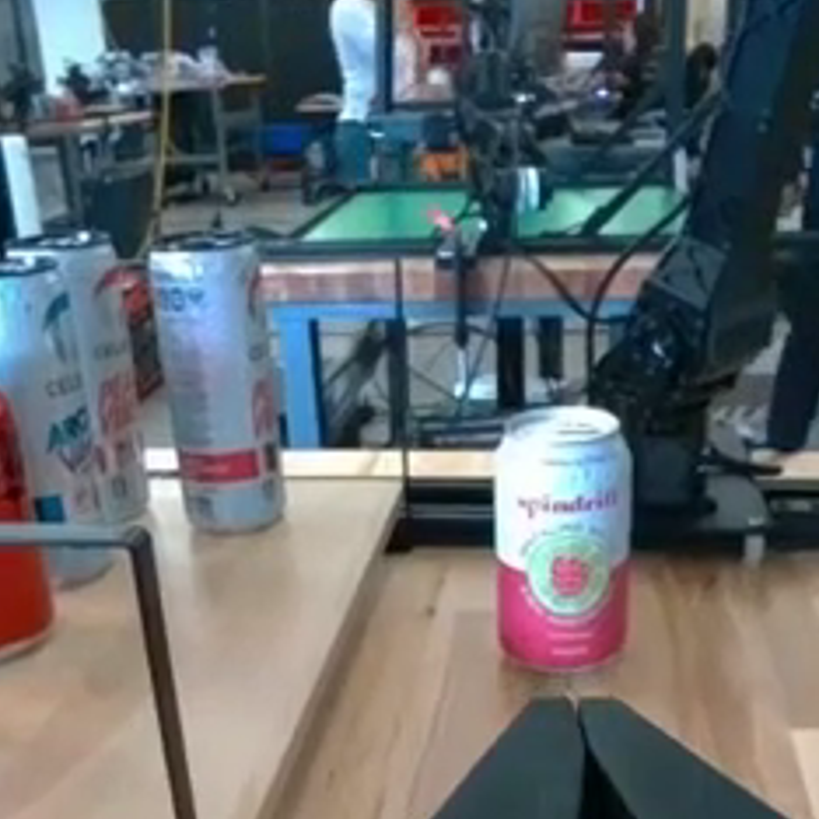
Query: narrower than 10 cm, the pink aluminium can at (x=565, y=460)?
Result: Yes.
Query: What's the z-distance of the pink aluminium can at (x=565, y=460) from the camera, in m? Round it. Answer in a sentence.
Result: The z-distance from the camera to the pink aluminium can at (x=565, y=460) is 0.52 m.
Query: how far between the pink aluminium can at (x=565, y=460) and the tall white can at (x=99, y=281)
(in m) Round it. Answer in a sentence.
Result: Taking depth into account, the pink aluminium can at (x=565, y=460) and the tall white can at (x=99, y=281) are 0.26 m apart.
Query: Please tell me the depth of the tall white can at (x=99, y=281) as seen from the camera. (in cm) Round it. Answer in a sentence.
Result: The distance between the lens and the tall white can at (x=99, y=281) is 58 cm.
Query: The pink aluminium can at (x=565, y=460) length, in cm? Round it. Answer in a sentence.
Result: Along its longest axis, the pink aluminium can at (x=565, y=460) measures 13 cm.
